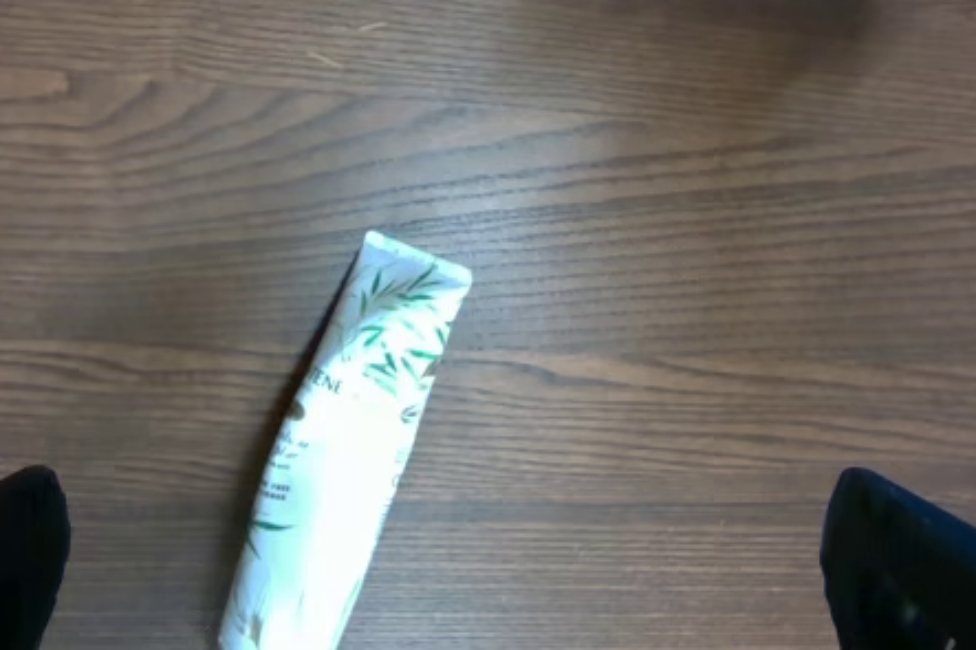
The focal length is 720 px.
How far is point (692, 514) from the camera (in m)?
0.360
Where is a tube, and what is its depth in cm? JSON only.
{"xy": [340, 452], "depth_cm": 29.2}
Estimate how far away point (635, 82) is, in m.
0.368
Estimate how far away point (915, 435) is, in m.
0.383
